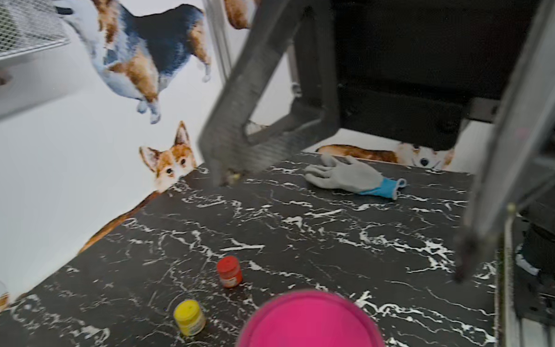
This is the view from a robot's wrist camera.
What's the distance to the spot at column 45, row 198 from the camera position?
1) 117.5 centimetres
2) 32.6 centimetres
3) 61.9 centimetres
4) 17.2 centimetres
3) 61.9 centimetres
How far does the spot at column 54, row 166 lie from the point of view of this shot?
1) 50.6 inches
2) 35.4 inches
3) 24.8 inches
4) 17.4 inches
3) 24.8 inches
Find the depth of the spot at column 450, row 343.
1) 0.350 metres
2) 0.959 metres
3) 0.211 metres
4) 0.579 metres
1) 0.350 metres
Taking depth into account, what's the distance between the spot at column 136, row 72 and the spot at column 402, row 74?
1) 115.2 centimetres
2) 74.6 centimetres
2) 74.6 centimetres
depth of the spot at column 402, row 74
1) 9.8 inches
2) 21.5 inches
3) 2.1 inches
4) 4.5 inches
4) 4.5 inches
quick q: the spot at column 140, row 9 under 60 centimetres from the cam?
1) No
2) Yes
1) No
